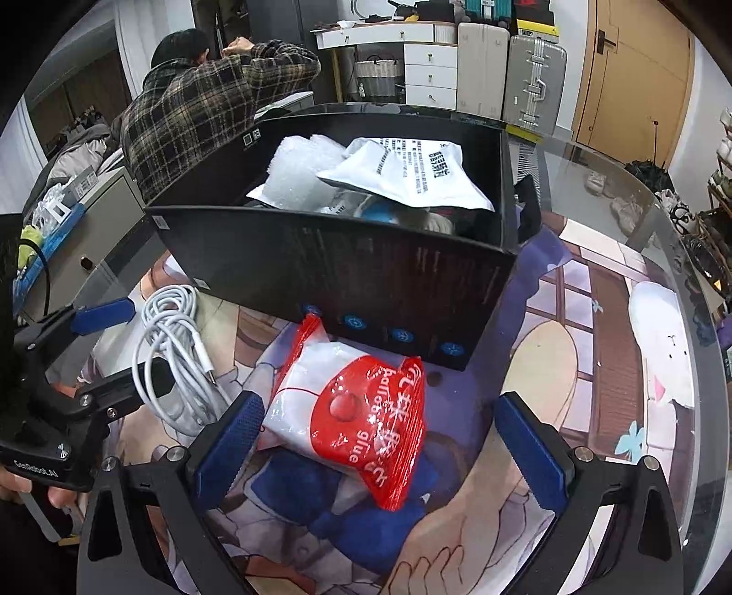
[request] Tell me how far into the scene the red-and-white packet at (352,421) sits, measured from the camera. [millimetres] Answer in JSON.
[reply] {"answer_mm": 93}
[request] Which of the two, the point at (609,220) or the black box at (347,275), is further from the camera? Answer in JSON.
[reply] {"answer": "point at (609,220)"}
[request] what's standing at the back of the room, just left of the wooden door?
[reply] those are a couple of upright suitcases.
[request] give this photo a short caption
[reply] gripper facing a cluttered table
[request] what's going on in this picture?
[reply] a robotic gripper is held over a glass table with an illustrated mat, where a red and white packet and a coiled cable sit in front of an open black box, with a person in a plaid shirt behind.
